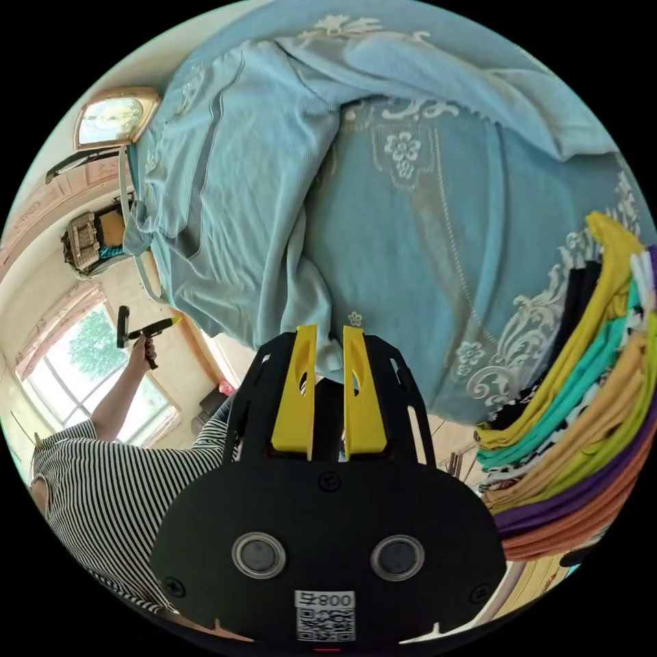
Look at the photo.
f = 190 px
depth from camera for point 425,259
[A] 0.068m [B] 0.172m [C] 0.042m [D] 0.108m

B

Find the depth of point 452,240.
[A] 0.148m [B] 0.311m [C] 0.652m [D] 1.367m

A

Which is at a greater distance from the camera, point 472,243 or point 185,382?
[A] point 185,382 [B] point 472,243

A

